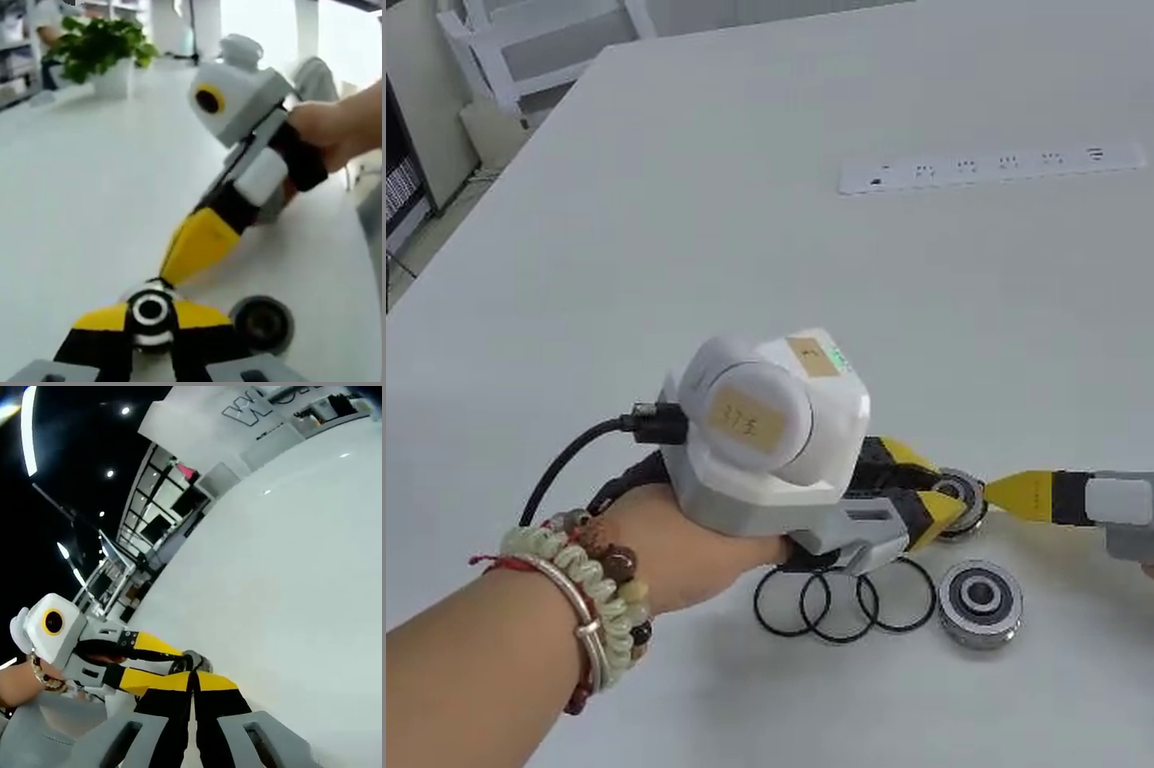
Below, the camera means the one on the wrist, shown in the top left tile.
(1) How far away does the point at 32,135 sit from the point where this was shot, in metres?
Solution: roughly 0.427m
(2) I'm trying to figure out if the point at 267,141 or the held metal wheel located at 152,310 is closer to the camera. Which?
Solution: the held metal wheel located at 152,310
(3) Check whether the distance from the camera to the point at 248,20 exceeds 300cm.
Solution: yes
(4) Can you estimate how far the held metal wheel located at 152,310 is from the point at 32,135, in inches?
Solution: roughly 19.3in
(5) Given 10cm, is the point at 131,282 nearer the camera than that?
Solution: no
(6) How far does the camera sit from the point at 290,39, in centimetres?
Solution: roughly 402.3cm
